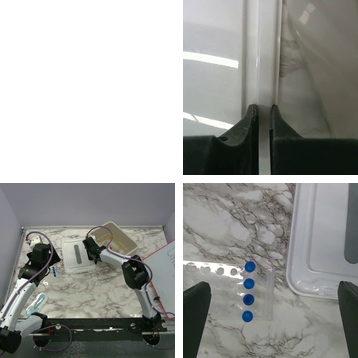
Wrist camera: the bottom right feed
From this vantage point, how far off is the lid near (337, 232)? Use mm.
393
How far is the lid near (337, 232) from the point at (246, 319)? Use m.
0.215
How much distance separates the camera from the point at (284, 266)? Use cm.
38.1
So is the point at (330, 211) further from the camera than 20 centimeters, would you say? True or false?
True.
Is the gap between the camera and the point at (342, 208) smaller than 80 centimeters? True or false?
True.
